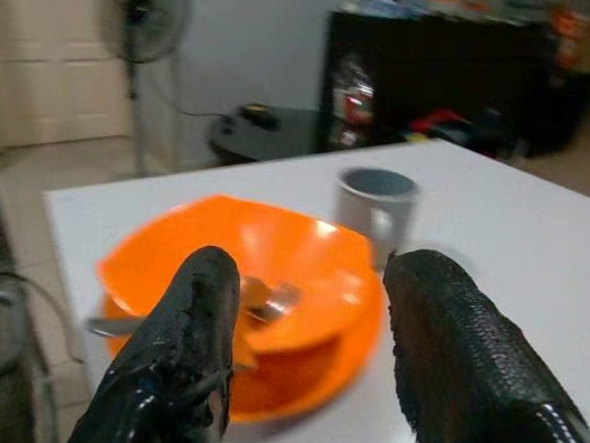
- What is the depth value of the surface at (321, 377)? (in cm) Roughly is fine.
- I'd estimate 31 centimetres.
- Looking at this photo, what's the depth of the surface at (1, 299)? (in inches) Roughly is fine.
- I'd say 30 inches.
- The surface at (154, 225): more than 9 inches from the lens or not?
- yes
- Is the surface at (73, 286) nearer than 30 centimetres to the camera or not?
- no
